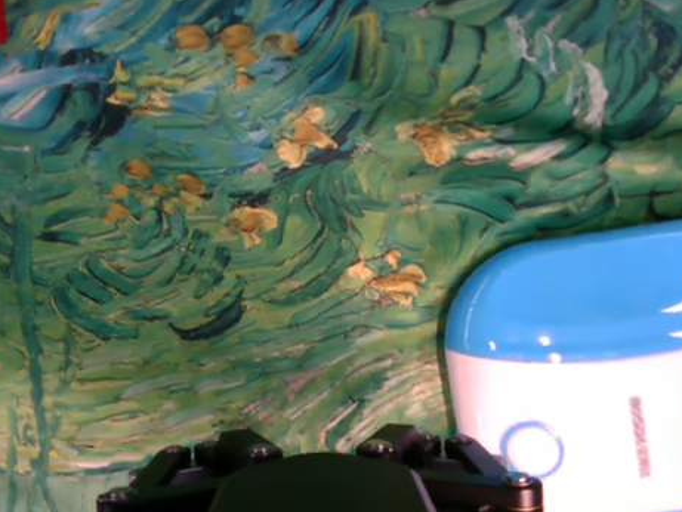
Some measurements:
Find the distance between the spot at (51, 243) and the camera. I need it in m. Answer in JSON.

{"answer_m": 0.324}

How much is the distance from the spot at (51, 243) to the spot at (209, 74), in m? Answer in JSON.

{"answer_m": 0.112}

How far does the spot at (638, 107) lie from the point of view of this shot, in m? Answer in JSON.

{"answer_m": 0.318}

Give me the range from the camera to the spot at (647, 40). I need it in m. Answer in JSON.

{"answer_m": 0.316}

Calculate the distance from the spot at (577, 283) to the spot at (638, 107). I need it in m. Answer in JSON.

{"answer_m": 0.089}

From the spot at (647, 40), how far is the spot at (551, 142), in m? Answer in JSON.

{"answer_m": 0.065}

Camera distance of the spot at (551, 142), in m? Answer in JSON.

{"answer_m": 0.313}

